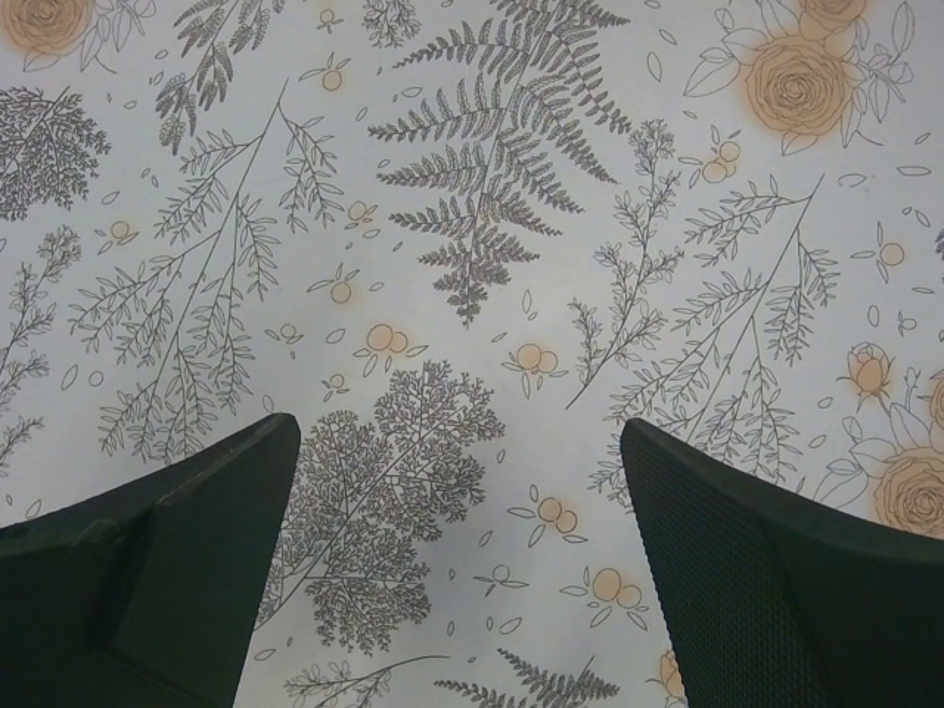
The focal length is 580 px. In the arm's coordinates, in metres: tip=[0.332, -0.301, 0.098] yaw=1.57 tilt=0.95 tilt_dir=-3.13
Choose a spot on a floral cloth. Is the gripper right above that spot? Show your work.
Floral cloth: at (472, 295)
Going straight down, the gripper lands at: (460, 419)
Gap right in the image ≈ 0.005 m
Gap up in the image ≈ 0.050 m
Image right, in the arm's axes = (cos(yaw), sin(yaw)) = (cos(1.57), sin(1.57)) = (0.001, 1.000)
Image up, in the arm's axes = (-sin(yaw), cos(yaw)) = (-1.000, 0.001)
Move = gap right · image right + gap up · image up = 0.005 · (0.001, 1.000) + 0.050 · (-1.000, 0.001) = (-0.050, 0.005) m
Goal = tip + move = (0.332, -0.301) + (-0.050, 0.005) = (0.282, -0.296) m
Length of the move = √((-0.050)² + 0.005²) = 0.050 m
Lined up (within 0.02 m)? 0.050 ≥ 0.02, so no
